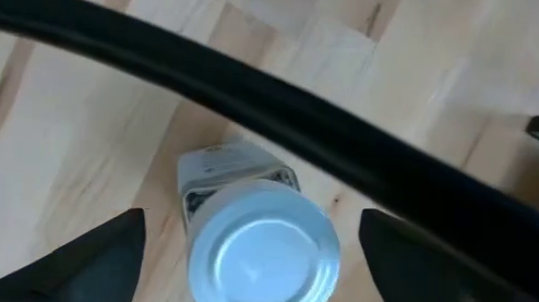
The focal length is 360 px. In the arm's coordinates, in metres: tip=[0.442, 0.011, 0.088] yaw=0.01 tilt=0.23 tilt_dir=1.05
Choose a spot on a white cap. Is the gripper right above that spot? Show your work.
White cap: pixel (264, 255)
Spot straight below the gripper: (253, 223)
Error right in the image ≈ 0.001 m
Error up in the image ≈ -0.005 m
Image right, in the arm's axes = (cos(yaw), sin(yaw)) = (cos(0.01), sin(0.01)) = (1.000, 0.010)
Image up, in the arm's axes = (-sin(yaw), cos(yaw)) = (-0.010, 1.000)
Move = error right × image right + error up × image up = 0.001 × (1.000, 0.010) + (-0.005) × (-0.010, 1.000) = (0.001, -0.005) m
Goal = tip + move = (0.442, 0.011) + (0.001, -0.005) = (0.443, 0.006) m
Length of the move = √(0.001² + (-0.005)²) = 0.005 m
Lined up (within 0.02 m)? 0.005 < 0.02, so yes
